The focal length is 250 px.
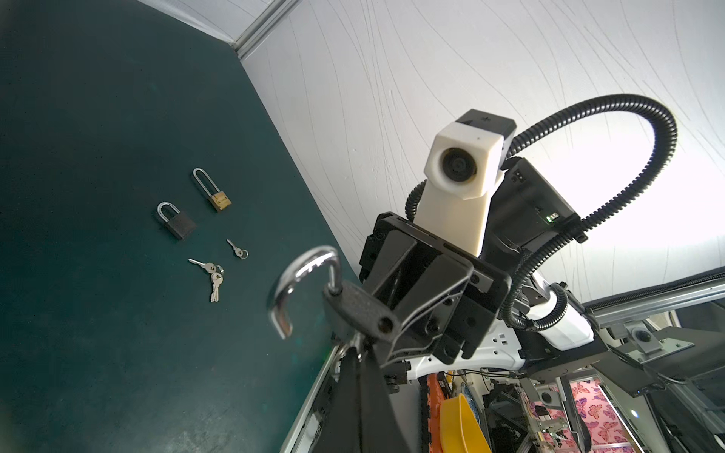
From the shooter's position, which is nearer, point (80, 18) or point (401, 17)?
point (80, 18)

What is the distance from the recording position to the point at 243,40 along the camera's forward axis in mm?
693

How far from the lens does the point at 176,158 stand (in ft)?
1.306

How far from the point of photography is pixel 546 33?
1.762ft

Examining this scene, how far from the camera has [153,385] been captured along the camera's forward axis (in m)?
0.267

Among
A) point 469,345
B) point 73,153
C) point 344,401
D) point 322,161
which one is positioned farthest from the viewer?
point 322,161

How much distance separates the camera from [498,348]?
1.367 feet

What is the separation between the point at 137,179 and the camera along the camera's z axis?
336mm

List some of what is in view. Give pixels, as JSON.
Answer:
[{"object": "shackle", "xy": [298, 270]}]

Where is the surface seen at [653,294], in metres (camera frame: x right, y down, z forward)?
(0.682, 0.168, 0.586)

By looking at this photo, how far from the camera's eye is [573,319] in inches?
12.83

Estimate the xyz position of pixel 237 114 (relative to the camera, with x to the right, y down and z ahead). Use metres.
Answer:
(-0.270, -0.215, 0.572)

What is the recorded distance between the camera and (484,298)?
168 millimetres

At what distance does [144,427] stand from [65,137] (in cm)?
30.4

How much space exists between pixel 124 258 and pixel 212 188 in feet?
0.556

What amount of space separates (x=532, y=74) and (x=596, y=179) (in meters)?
0.264

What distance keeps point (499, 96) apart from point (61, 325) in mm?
778

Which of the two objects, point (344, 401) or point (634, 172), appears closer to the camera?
point (344, 401)
